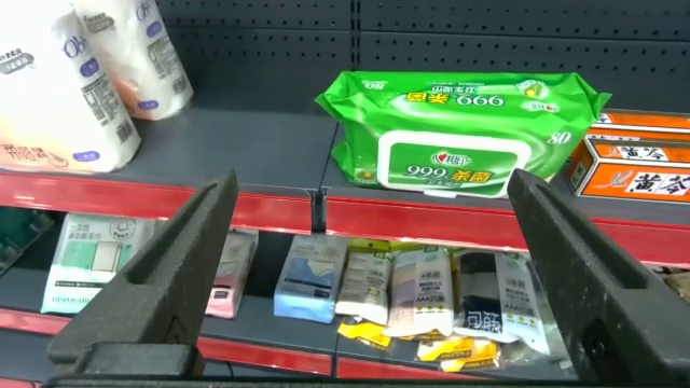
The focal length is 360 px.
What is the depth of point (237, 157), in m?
0.392
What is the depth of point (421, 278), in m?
0.653
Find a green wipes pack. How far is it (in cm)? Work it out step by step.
Position in the image: (446, 128)
Edges: (346, 133), (582, 135)
Size in the image = √((582 − 346)² + (135 − 133)²) = 236 px
Real size ≈ 17.4 cm
Distance from the camera = focal length × real size ÷ size in the image = 360 × 17.4 ÷ 236 = 26.5 cm
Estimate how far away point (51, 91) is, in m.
0.315
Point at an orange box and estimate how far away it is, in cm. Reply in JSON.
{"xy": [631, 156], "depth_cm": 30.0}
